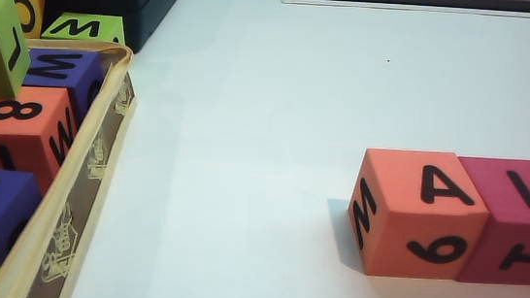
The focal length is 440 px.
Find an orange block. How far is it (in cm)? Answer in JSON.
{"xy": [418, 215], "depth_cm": 22.1}
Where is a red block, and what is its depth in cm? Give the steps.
Location: (501, 256)
Edges: (493, 282), (496, 158)
Span in pixels = √((496 - 493)² + (282 - 158)²) = 124 px
True span ≈ 7.0 cm
Depth = focal length · true span / span in pixels = 440 · 7.0 / 124 = 24.8 cm
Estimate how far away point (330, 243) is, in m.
0.269
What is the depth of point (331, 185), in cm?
31.0
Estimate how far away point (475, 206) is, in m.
0.225
